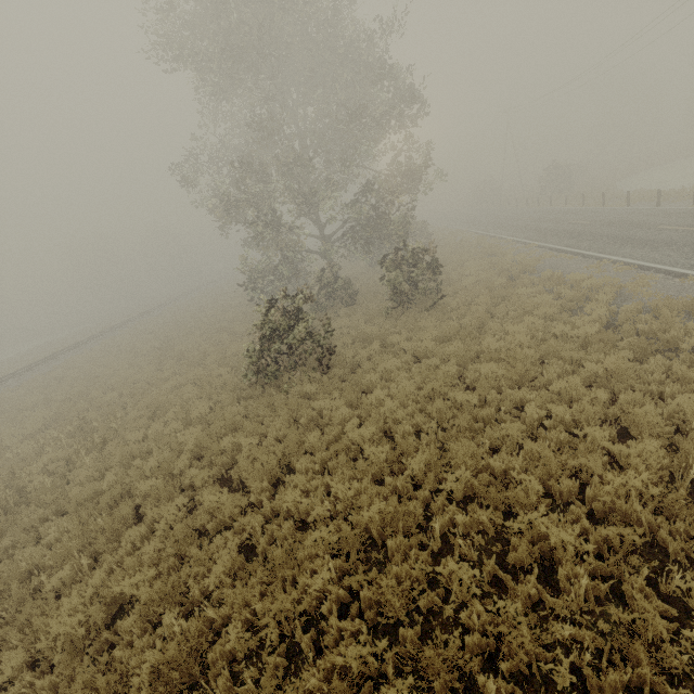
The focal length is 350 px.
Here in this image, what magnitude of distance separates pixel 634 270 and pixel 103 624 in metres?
17.9

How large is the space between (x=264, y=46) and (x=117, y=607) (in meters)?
20.8

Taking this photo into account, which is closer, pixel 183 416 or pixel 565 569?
pixel 565 569

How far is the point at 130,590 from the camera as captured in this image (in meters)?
5.73

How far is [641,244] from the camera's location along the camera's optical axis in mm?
14812

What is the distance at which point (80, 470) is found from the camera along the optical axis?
10031 mm

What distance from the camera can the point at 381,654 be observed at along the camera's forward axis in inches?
171

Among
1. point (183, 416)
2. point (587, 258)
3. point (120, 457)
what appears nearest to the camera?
point (120, 457)

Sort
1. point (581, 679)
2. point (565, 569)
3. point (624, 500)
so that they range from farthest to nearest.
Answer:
1. point (624, 500)
2. point (565, 569)
3. point (581, 679)

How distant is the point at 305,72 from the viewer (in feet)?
63.1

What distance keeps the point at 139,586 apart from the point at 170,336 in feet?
71.7

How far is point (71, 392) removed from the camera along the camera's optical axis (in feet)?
61.3

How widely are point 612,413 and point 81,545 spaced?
442 inches

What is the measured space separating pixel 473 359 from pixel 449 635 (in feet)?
24.1

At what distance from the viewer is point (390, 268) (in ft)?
49.2

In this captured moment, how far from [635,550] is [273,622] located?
4.95m

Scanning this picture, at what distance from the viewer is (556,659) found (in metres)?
3.82

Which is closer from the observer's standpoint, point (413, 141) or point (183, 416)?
point (183, 416)

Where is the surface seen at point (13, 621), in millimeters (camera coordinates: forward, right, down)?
(6262, -6017, 4960)

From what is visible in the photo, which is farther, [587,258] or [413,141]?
[413,141]

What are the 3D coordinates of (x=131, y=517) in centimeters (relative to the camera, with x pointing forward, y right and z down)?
(775, -480, 381)

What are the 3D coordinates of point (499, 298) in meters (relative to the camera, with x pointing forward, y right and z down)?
(13.80, 6.06, -1.92)
